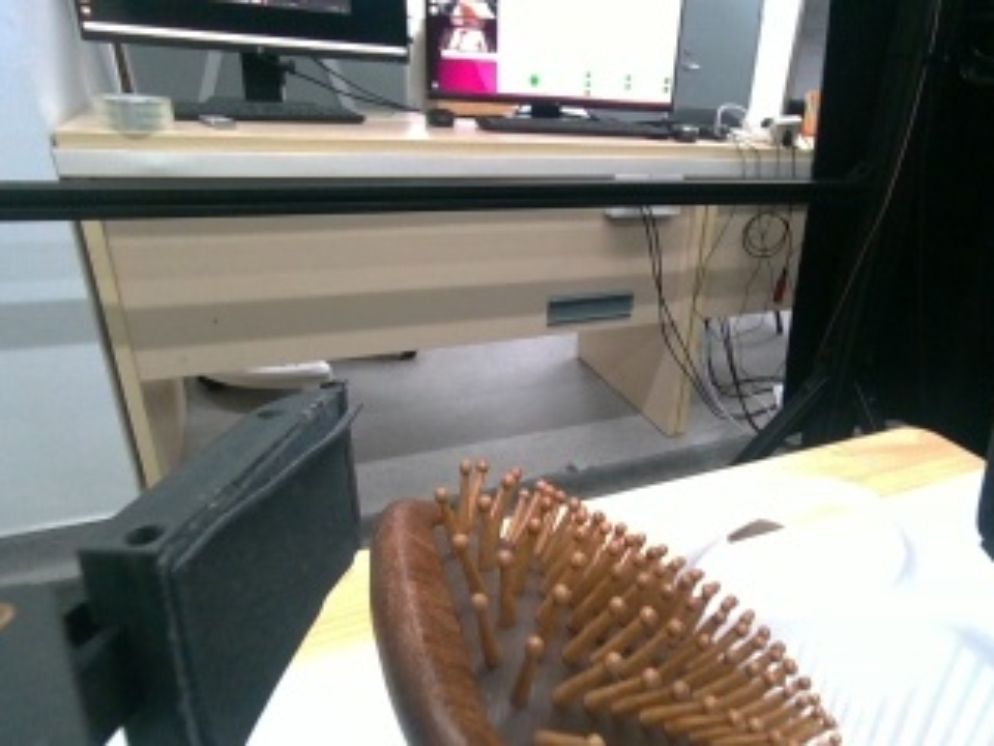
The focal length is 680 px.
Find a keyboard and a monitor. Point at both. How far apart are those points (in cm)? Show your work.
Keyboard: pixel (243, 110), depth ≈ 132.6 cm
Monitor: pixel (551, 54), depth ≈ 155.9 cm
Gap across the image ≈ 63.3 cm
Depth gap = 155.9 - 132.6 = 23.3 cm
Total distance = √(gap across the image² + depth gap²) = √(63.3² + 23.3²) = 67.5 cm
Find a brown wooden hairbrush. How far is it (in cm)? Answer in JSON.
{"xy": [557, 638], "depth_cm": 11.5}
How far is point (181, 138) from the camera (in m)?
1.05
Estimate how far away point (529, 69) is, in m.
1.56
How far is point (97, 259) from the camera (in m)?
1.07
